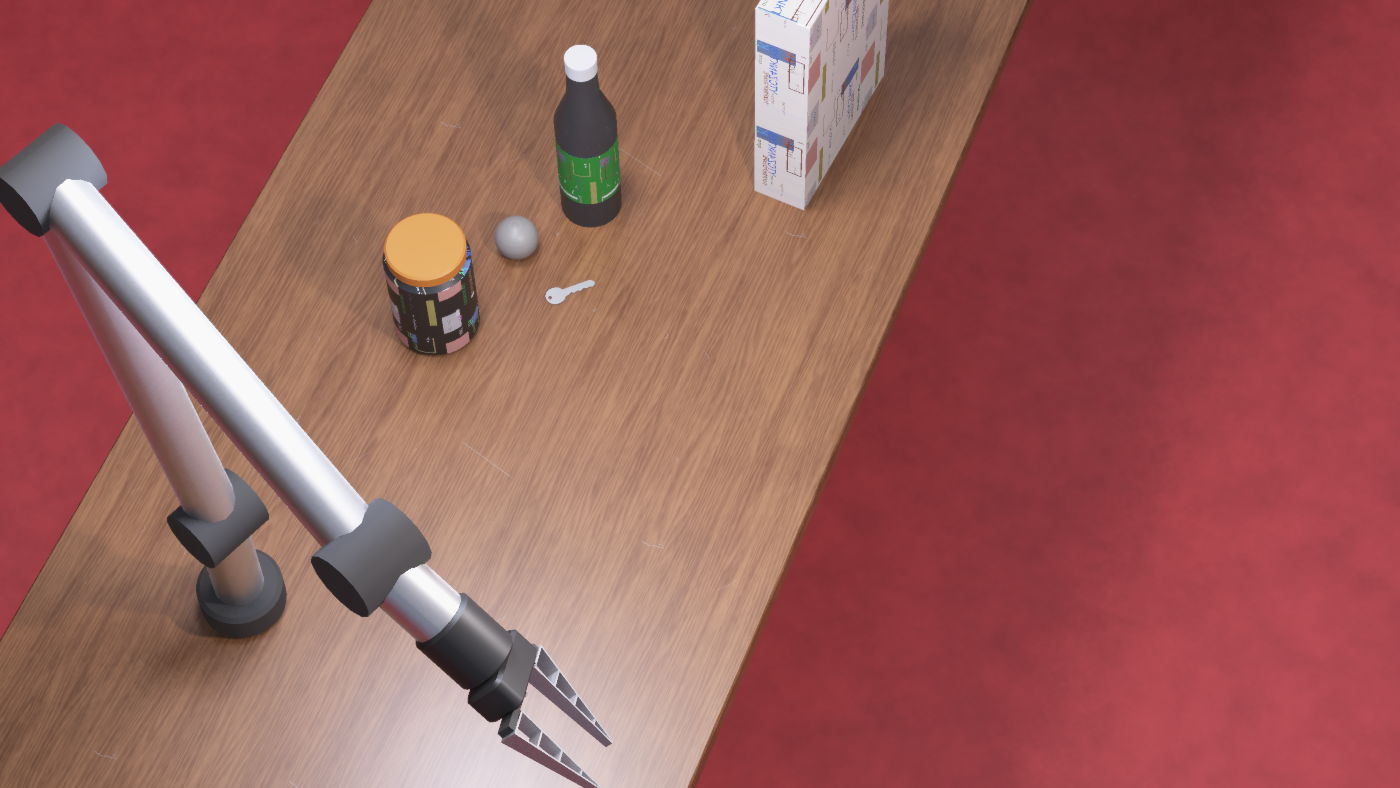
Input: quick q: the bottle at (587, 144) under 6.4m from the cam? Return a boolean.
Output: true
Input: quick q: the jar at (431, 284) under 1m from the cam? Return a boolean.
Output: false
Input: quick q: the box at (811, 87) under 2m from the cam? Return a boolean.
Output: false
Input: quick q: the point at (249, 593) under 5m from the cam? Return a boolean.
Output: true
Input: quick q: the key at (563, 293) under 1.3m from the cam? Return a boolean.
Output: false
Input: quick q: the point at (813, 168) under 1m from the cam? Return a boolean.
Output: false
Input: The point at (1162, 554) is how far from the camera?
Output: around 3.6m
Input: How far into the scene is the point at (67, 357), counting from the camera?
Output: around 3.7m
